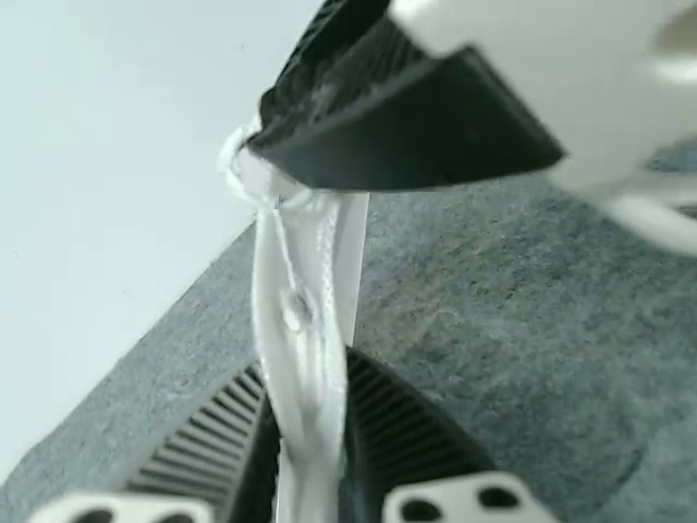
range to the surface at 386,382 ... 10.8 centimeters
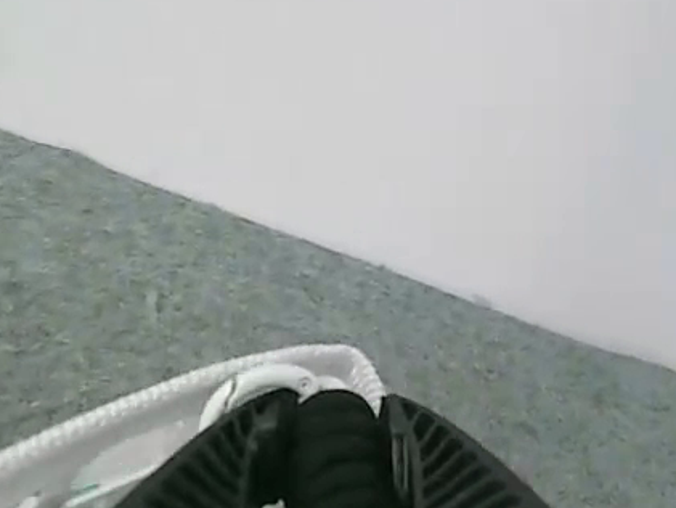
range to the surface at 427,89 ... 39.0 centimeters
